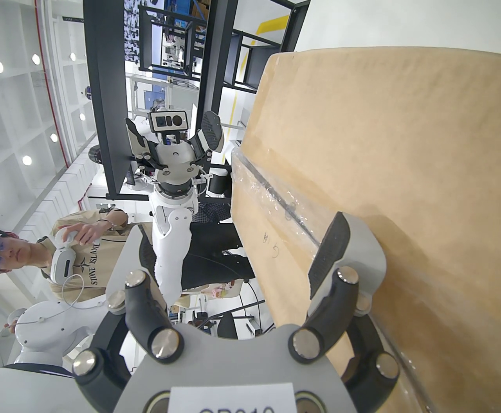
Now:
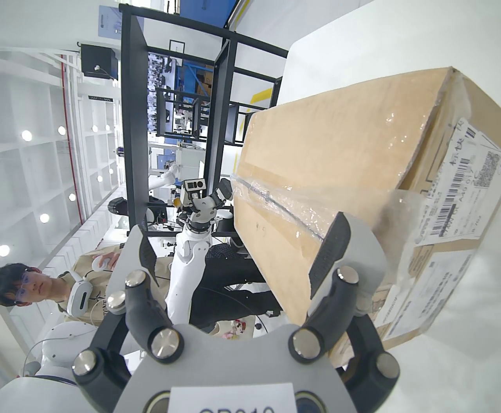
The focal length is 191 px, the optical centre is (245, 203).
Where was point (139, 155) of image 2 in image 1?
[114, 99]
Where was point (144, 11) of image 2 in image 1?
out of view
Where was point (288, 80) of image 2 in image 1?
[320, 7]
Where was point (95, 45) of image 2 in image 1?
out of view
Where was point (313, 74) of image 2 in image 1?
[364, 2]
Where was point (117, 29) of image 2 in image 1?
out of view
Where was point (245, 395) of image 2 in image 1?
on the gripper
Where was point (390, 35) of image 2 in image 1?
out of view
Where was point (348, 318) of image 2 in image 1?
on the gripper
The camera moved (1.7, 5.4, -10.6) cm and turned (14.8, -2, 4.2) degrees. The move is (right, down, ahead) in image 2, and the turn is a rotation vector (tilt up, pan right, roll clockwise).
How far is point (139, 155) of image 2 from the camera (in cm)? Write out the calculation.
Same point in image 1: (114, 99)
Lens distortion: too large to triangulate
Depth ≈ 73.7 cm
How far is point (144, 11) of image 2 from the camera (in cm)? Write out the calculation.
Same point in image 1: out of view, so can't triangulate
Depth ≈ 48.7 cm
